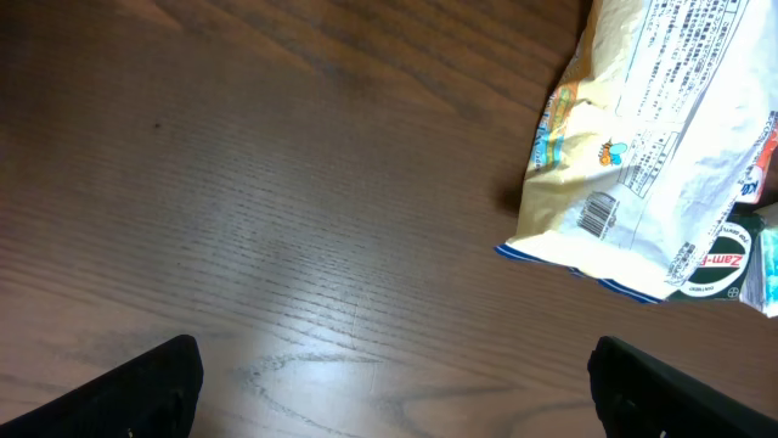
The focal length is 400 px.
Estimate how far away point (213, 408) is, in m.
0.292
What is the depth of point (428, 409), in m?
0.311
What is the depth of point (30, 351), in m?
0.265
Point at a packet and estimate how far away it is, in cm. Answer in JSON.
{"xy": [658, 125], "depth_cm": 21.2}
